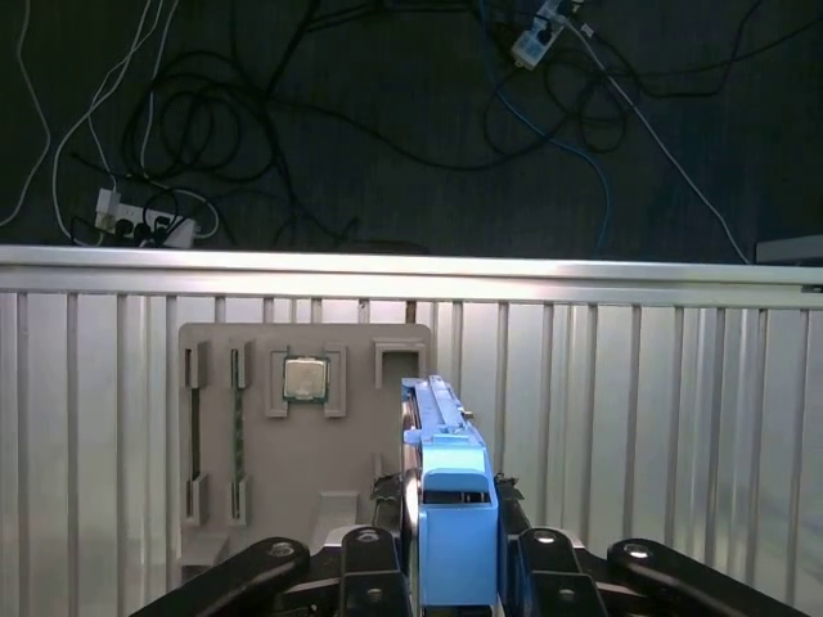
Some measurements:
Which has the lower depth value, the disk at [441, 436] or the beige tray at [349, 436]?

The disk.

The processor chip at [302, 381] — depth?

~409 mm.

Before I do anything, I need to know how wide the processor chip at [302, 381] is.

~35 mm.

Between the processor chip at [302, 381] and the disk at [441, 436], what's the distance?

~275 mm.

